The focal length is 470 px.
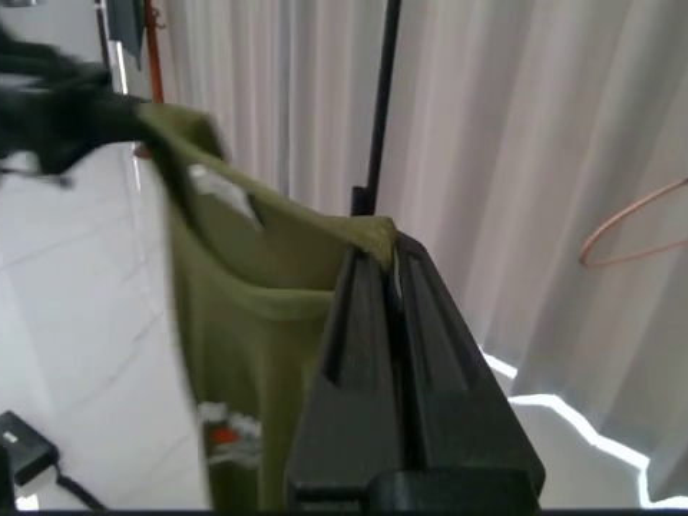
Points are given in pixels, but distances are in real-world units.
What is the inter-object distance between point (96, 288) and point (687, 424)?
1873mm

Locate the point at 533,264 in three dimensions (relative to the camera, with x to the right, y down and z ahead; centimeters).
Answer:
(54.7, 1.9, 133.1)

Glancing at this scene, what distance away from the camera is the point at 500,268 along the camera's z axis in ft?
4.689

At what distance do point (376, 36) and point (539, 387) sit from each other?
4.096 feet

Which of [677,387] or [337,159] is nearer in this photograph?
[677,387]

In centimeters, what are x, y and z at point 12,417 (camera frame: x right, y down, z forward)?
(-83.7, 40.4, 115.0)

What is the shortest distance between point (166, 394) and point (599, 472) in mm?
1190

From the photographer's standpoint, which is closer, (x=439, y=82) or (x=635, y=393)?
(x=635, y=393)

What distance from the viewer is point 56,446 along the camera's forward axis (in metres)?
1.130

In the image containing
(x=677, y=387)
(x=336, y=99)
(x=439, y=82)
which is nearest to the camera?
(x=677, y=387)

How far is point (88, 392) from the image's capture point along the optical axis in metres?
1.303

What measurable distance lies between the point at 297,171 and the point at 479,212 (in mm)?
960

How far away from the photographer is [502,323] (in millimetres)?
1470

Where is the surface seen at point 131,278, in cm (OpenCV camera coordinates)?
(-83.5, 8.2, 180.8)

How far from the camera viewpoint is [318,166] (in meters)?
1.992

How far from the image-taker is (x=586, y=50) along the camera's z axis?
1.084 meters

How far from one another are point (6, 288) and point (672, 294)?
2099 millimetres

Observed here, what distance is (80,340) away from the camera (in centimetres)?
148.4

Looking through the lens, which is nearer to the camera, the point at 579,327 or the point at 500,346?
the point at 579,327

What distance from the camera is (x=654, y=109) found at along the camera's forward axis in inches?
39.46

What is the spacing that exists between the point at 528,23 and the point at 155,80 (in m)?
2.492

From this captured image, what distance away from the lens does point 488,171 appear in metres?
1.390

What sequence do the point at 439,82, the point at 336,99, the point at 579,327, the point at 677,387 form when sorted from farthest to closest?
the point at 336,99, the point at 439,82, the point at 579,327, the point at 677,387
